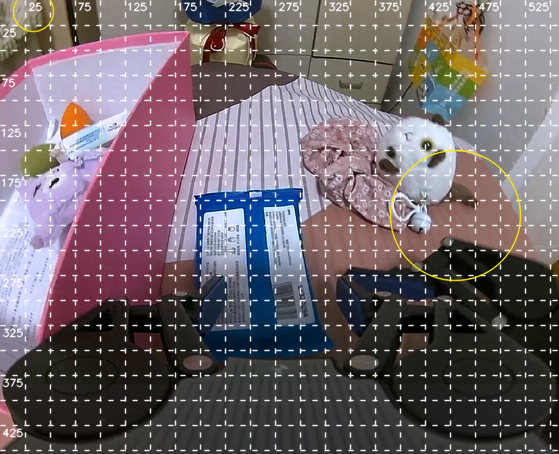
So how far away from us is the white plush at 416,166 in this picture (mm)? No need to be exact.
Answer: roughly 207 mm
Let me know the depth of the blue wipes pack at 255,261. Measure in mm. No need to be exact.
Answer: roughly 177 mm
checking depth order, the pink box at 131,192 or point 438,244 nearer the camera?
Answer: the pink box at 131,192
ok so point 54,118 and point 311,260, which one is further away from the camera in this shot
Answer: point 54,118
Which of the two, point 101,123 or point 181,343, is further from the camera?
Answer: point 101,123
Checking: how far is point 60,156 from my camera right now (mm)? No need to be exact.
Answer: roughly 194 mm
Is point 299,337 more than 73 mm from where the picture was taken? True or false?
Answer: true
